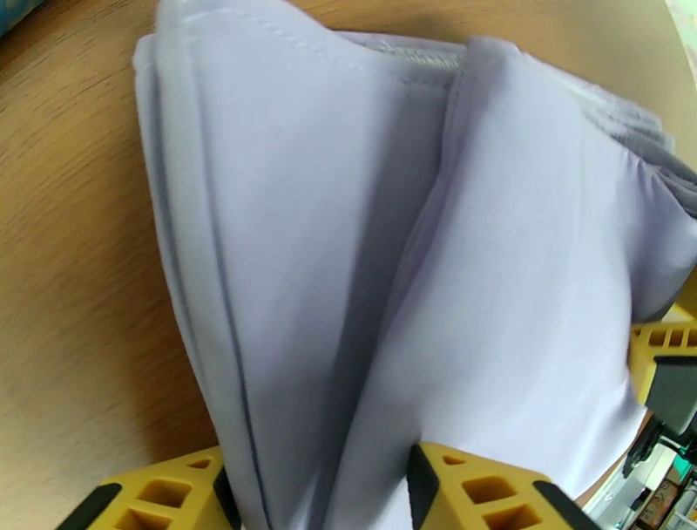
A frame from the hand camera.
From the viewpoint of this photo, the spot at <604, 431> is 14 centimeters away.
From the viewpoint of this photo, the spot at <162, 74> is 6 centimeters away.
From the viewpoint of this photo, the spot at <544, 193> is 10 centimeters away.
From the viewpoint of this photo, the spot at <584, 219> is 11 centimeters away.
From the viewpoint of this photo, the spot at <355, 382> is 9 centimeters away.
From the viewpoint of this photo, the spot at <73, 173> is 6 centimeters away.
